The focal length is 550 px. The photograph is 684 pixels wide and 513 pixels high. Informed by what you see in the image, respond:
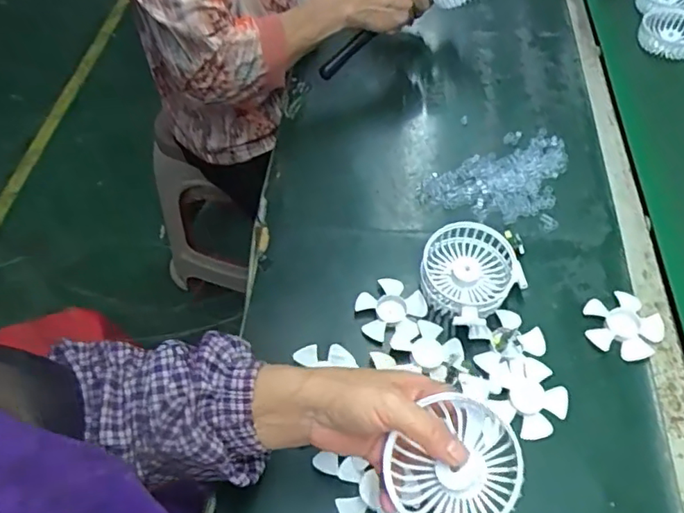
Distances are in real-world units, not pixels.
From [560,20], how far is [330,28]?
39.5cm

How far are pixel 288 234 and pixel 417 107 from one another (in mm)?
310

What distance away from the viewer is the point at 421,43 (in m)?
0.90

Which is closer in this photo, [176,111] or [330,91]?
[330,91]

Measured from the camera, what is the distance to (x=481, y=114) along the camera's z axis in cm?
74.4

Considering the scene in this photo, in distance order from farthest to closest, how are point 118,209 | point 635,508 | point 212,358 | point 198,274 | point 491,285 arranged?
point 118,209
point 198,274
point 491,285
point 635,508
point 212,358

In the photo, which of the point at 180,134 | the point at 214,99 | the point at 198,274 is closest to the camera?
the point at 214,99

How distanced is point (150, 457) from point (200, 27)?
0.50 m

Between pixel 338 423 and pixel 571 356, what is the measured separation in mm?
276

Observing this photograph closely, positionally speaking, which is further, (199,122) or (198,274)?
(198,274)

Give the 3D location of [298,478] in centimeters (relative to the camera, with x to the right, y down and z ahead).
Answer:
(-3.8, 19.5, 48.2)

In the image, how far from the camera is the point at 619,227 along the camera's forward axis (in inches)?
24.36

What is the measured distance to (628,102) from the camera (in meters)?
0.77

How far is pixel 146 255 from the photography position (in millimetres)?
1771

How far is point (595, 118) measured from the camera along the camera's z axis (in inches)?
29.27

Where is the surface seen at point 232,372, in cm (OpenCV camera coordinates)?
(-8.0, 8.5, 40.2)

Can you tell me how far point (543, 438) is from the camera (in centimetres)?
49.4

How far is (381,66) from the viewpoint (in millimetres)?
847

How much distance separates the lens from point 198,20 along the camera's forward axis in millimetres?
663

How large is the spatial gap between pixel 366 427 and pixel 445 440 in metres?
0.05

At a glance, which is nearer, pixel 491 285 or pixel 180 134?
pixel 491 285

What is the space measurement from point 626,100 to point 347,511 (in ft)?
2.18

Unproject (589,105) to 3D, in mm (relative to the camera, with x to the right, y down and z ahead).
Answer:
(341, -209, 762)
